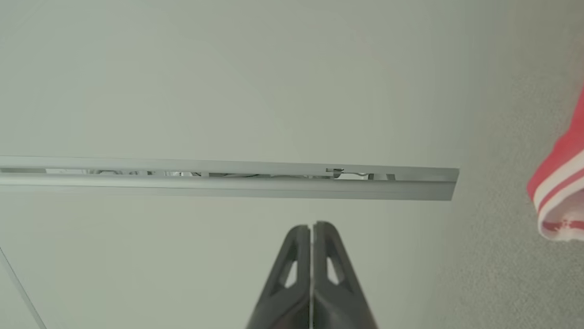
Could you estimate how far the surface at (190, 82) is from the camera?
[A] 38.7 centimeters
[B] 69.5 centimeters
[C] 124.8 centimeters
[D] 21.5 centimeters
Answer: [B] 69.5 centimeters
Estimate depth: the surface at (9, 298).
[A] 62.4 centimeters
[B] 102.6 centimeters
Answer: [B] 102.6 centimeters
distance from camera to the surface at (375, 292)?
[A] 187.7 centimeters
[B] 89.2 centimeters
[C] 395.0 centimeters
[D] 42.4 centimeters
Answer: [B] 89.2 centimeters
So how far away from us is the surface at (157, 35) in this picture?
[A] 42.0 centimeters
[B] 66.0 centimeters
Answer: [B] 66.0 centimeters
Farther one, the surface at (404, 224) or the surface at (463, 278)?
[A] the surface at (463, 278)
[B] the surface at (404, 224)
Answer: [B] the surface at (404, 224)
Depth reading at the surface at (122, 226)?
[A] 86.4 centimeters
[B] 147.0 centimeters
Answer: [A] 86.4 centimeters
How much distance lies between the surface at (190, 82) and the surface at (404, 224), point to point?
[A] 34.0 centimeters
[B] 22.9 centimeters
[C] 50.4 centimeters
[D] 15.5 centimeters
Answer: [C] 50.4 centimeters
